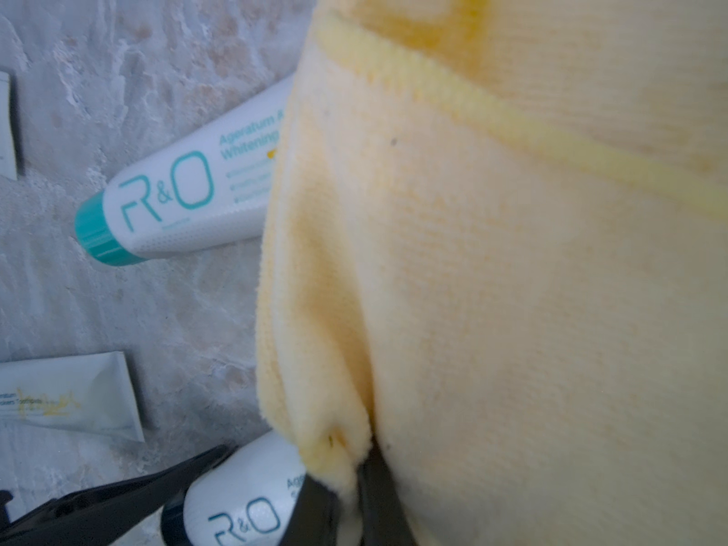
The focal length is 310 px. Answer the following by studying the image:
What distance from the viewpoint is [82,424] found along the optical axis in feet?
0.551

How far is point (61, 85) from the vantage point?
0.141 metres

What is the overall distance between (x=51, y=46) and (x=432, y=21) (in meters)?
0.184

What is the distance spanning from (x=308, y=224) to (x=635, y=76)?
0.073 meters

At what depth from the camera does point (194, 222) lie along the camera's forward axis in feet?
0.316

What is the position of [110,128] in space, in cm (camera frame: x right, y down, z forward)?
(-11.5, -6.1, 13.5)

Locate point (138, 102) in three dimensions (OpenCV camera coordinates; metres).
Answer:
(-0.096, -0.068, 0.127)

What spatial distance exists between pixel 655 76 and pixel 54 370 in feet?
0.894

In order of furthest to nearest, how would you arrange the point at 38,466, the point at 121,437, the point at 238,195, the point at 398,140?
the point at 38,466
the point at 121,437
the point at 238,195
the point at 398,140

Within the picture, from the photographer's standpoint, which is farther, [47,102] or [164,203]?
[47,102]

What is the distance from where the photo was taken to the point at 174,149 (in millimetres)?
94

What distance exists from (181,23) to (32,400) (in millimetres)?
209

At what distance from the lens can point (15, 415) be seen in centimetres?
17.7

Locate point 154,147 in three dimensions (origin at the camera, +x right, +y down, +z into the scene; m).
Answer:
(-0.090, -0.050, 0.129)

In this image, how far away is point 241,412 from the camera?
0.464 ft

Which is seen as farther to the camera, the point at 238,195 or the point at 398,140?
the point at 238,195

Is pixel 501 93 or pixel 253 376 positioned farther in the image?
pixel 253 376

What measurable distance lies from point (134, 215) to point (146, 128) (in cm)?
5.3

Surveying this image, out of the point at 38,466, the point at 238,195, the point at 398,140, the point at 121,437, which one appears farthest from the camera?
the point at 38,466

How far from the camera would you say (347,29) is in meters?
0.061

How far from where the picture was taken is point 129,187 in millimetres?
97

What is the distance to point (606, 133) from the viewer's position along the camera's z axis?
0.210 feet

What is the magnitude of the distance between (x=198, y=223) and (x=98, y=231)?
0.040 m
